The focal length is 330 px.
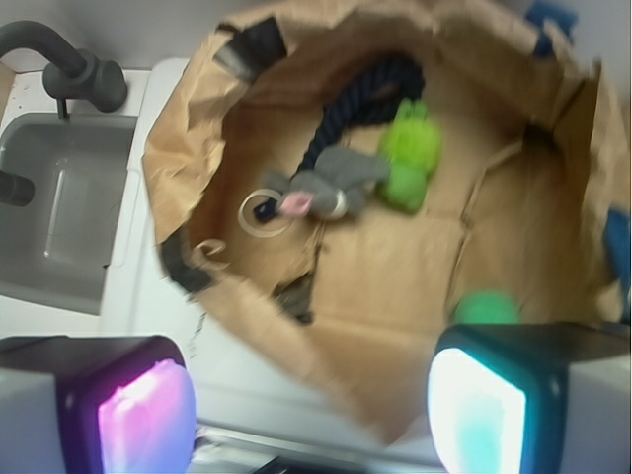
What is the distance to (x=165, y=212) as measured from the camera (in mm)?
146

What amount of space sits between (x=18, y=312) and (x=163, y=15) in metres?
0.30

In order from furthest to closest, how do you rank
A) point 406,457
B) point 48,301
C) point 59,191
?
point 59,191 → point 48,301 → point 406,457

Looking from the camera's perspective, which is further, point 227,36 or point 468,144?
point 468,144

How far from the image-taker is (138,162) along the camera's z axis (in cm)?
27.8

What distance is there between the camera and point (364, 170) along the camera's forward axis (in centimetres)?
20.6

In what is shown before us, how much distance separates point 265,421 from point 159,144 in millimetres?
210

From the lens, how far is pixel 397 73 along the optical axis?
221mm

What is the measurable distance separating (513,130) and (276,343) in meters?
0.25

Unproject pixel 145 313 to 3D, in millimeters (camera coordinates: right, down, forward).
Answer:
(-127, 59, 262)

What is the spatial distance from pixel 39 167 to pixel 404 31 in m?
0.39

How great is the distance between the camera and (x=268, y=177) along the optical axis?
232 millimetres

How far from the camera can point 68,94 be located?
10.76 inches

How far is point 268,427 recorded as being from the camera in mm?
246

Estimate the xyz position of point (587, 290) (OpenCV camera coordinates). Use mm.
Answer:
(146, 25, 154)

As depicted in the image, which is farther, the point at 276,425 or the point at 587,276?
the point at 276,425

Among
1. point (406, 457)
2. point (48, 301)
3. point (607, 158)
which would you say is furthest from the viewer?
point (48, 301)

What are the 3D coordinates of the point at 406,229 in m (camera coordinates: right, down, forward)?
(0.081, -0.009, 0.248)

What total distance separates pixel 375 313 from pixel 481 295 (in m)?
0.07

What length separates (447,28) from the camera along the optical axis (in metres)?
0.18

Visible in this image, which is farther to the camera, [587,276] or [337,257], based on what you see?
[337,257]

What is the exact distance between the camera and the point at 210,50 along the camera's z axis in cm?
15.7

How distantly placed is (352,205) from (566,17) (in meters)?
0.16
